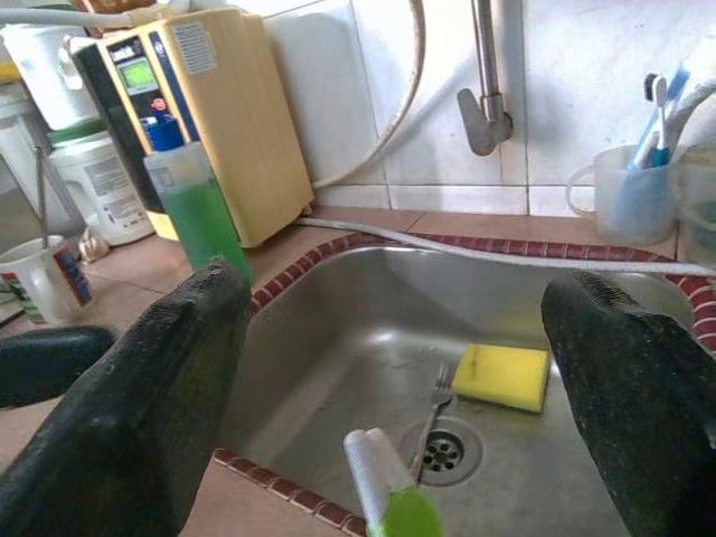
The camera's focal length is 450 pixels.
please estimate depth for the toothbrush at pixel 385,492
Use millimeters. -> 128
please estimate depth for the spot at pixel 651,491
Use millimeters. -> 66
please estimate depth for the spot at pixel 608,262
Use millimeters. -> 411
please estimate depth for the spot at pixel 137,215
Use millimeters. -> 742
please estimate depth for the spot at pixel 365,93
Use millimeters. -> 567
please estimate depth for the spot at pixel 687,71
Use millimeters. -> 328
